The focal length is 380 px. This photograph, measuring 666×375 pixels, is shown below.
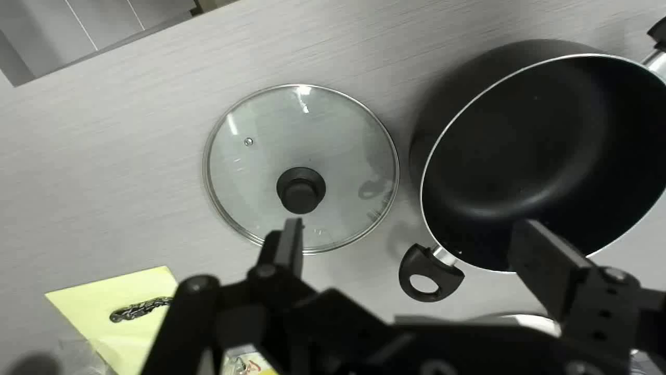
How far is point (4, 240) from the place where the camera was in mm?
548

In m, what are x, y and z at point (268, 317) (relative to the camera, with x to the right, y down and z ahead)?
(-0.020, 0.038, 0.112)

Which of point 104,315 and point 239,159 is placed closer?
point 239,159

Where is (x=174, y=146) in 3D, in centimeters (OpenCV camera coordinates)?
(-19.8, -5.2, 46.8)

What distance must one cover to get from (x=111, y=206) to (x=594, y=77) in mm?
604

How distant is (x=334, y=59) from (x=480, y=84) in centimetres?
15.8

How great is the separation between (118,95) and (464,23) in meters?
0.388

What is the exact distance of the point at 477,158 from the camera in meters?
0.478

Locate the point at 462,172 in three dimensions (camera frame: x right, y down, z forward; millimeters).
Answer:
(162, -21, 487)

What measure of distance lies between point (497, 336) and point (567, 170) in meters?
0.467

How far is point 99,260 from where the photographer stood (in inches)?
22.41

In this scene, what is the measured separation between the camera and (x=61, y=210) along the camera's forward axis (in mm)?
520

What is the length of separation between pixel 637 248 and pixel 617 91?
11.31 inches

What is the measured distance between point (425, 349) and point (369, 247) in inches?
18.95

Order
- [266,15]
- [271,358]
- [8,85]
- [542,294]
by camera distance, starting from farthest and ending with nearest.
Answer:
1. [8,85]
2. [266,15]
3. [542,294]
4. [271,358]

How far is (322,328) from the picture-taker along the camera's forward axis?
0.086 m

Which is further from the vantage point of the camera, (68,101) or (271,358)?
(68,101)

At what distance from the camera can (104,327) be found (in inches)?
25.64

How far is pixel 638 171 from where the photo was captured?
41.4 centimetres

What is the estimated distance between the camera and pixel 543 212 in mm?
501

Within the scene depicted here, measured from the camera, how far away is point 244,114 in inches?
17.56

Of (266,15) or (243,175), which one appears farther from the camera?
(243,175)

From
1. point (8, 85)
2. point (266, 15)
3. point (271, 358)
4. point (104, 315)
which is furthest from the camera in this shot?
point (104, 315)
